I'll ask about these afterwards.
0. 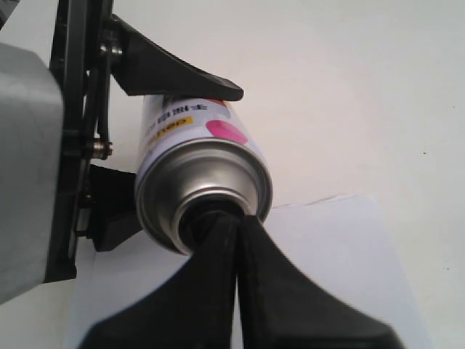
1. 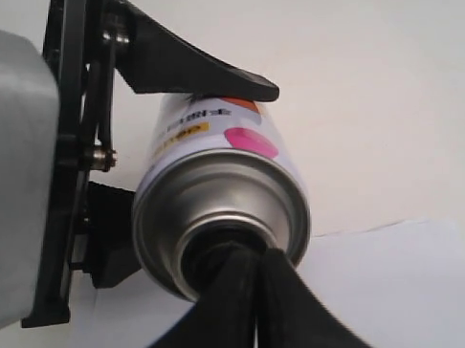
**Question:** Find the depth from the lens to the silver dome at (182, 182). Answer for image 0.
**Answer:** Somewhere near 137mm.

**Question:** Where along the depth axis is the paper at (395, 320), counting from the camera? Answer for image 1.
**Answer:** Approximately 248mm.

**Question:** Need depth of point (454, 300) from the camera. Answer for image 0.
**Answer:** I'd estimate 226mm.

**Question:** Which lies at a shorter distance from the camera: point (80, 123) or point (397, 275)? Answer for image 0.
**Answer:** Point (80, 123), by the look of it.

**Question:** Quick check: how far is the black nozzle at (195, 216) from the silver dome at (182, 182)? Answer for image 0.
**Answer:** approx 14mm

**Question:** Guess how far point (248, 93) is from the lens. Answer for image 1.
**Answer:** Roughly 189mm from the viewpoint.

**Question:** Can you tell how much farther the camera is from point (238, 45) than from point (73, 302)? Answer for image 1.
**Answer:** It's 158mm deeper.

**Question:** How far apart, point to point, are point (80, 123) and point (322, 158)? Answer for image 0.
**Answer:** 219mm

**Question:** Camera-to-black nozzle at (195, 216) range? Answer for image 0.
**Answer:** The depth is 132mm.

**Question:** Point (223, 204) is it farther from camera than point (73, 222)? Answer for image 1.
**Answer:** No.

